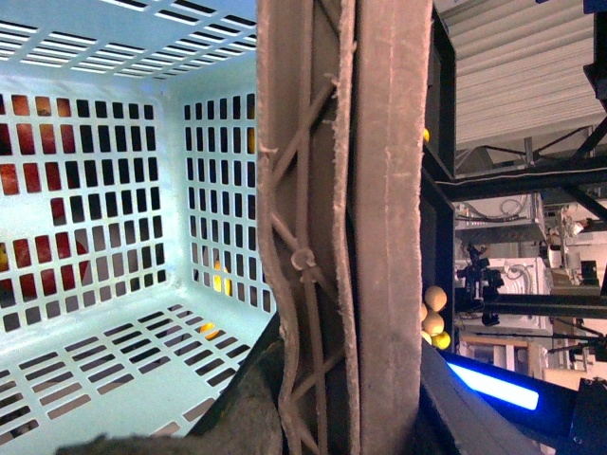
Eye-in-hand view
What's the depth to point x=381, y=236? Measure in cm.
7.2 centimetres
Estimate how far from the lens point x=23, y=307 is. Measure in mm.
293 millimetres
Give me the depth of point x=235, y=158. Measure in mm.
316 millimetres
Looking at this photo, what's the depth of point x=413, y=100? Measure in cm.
7.0 centimetres
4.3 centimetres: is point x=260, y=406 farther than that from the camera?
yes
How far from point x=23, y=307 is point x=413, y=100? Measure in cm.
33.7 centimetres
